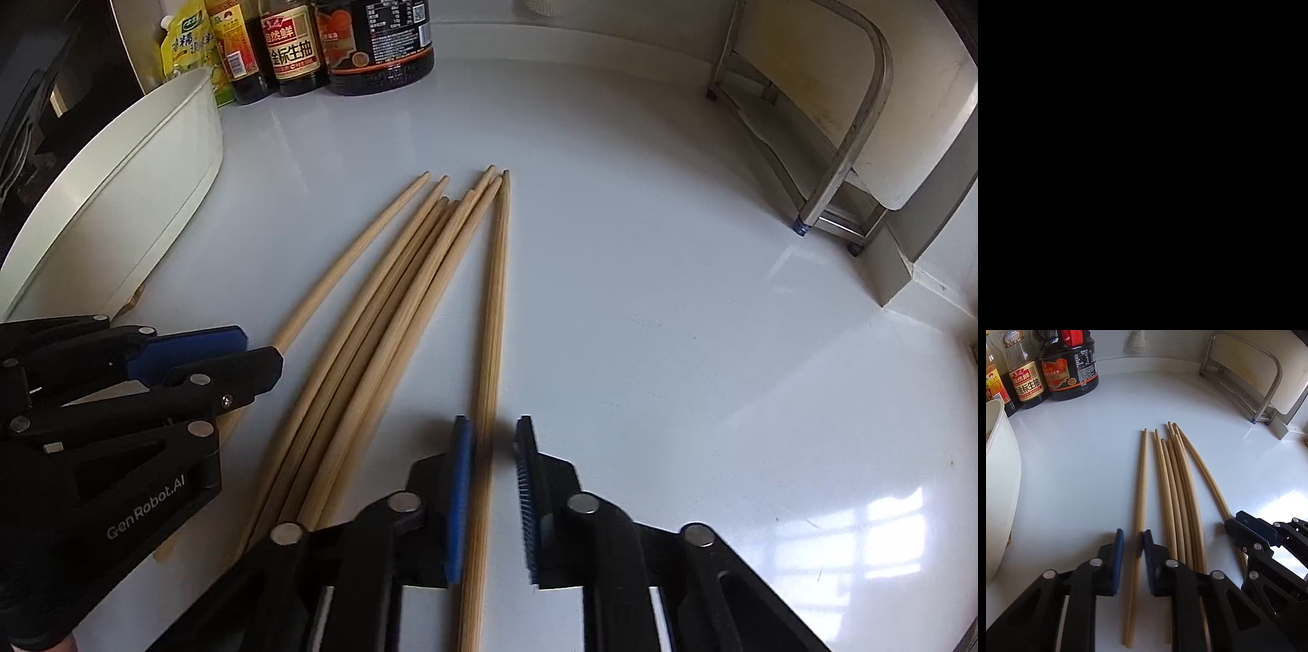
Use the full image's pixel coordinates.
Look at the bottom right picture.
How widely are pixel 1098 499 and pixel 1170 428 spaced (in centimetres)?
12.8

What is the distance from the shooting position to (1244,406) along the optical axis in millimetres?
244

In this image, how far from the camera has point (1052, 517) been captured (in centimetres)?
12.5

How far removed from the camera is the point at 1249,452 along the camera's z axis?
0.196 meters

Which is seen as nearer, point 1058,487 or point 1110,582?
point 1110,582

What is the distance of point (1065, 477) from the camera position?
144 mm

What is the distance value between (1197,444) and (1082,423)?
0.157 metres

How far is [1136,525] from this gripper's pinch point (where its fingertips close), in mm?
9

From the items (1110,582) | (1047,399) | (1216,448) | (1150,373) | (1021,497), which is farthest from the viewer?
(1150,373)

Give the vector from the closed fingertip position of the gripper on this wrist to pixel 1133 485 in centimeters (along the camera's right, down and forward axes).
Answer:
(-0.2, -4.4, 1.9)

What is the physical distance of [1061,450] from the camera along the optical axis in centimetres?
16.0

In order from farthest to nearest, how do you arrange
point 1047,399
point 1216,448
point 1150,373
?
point 1150,373 > point 1047,399 > point 1216,448

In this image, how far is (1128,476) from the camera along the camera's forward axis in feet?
0.498

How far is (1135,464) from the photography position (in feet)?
0.522

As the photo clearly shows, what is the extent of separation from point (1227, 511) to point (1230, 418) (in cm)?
19.3

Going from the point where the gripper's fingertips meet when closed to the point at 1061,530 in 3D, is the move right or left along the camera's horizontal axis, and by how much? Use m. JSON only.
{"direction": "left", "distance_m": 0.067}

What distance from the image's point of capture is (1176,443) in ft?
0.572

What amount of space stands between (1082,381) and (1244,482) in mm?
293

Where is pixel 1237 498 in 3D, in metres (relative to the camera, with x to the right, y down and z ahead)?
(0.107, 0.008, 0.156)

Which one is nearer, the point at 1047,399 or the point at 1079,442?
the point at 1079,442

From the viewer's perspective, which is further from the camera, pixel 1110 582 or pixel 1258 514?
pixel 1258 514

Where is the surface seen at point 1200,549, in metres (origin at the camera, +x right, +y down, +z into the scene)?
(0.049, 0.052, 0.123)

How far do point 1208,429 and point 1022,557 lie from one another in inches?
11.20

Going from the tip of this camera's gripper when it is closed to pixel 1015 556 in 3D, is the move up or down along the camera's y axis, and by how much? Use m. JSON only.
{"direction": "down", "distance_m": 0.028}

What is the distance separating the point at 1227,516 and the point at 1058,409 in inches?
11.56

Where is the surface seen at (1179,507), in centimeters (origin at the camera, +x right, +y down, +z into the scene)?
(3.1, 1.6, 14.1)

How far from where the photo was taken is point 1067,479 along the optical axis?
0.472ft
